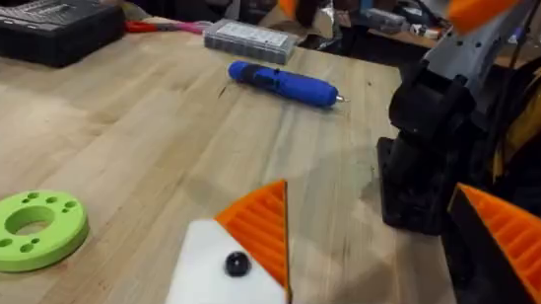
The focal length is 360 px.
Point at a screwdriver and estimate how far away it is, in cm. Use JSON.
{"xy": [283, 84], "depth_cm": 63.7}
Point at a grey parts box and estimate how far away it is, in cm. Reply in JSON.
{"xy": [251, 39], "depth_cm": 78.4}
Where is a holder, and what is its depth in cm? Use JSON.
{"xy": [63, 235], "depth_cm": 31.7}
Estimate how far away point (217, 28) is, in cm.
81.5
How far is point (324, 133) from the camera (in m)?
0.579
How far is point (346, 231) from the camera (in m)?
0.409
